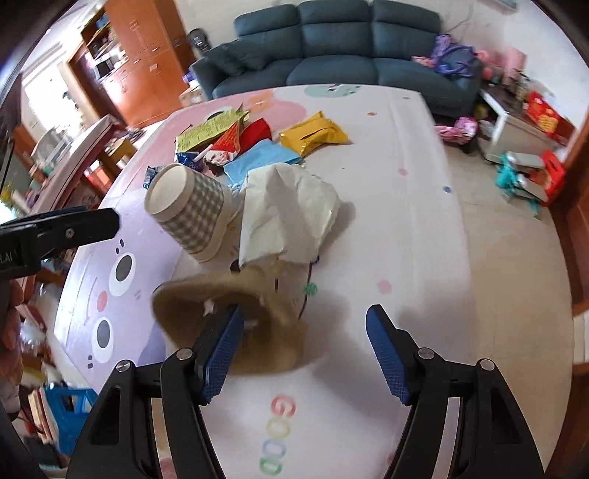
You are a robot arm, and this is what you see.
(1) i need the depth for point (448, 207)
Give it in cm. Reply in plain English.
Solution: From the viewpoint of this photo, point (448, 207) is 20.4 cm away.
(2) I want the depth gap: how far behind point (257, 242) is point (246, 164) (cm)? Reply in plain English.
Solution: The extra depth of point (246, 164) over point (257, 242) is 8.9 cm.
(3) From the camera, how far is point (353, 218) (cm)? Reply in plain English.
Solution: The distance from the camera to point (353, 218) comes out to 21.3 cm.
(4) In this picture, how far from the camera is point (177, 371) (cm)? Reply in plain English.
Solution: Looking through the camera, point (177, 371) is about 6.2 cm away.
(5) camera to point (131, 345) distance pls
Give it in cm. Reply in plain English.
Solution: The distance between the lens and point (131, 345) is 18.0 cm.
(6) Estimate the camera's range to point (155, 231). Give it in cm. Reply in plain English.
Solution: Looking through the camera, point (155, 231) is about 25.0 cm away.
